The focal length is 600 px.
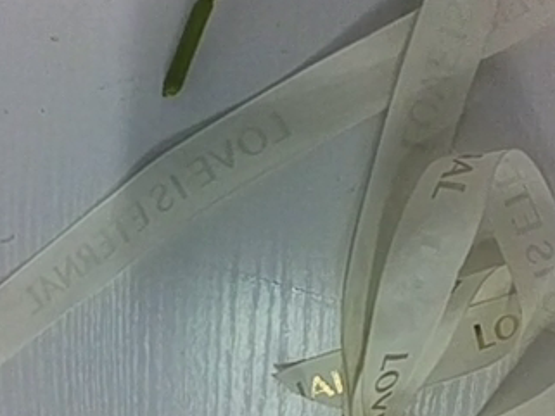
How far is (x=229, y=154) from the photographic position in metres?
0.20

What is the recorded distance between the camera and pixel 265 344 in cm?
20.5

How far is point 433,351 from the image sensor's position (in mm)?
188

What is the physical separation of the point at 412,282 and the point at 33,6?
158mm

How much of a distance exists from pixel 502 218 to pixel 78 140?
0.14m

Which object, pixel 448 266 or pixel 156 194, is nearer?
pixel 448 266

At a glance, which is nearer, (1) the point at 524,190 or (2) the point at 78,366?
(1) the point at 524,190

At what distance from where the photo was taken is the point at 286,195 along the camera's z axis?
196mm

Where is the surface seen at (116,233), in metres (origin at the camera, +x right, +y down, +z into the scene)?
(-0.055, 0.008, 0.201)

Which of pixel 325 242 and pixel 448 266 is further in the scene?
pixel 325 242

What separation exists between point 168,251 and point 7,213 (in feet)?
0.20

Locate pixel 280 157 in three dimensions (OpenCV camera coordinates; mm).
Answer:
(1, -16, 194)

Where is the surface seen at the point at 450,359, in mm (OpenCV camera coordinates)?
(59, 51, 193)

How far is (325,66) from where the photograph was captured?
0.622 feet

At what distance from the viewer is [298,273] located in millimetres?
200

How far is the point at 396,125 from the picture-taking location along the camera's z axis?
19.1 cm

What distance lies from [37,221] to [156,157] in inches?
1.98

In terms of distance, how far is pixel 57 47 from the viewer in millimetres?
192

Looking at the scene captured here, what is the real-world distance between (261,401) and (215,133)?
9.7 cm

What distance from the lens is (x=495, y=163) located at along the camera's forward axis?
0.17 m

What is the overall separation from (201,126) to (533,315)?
128 millimetres
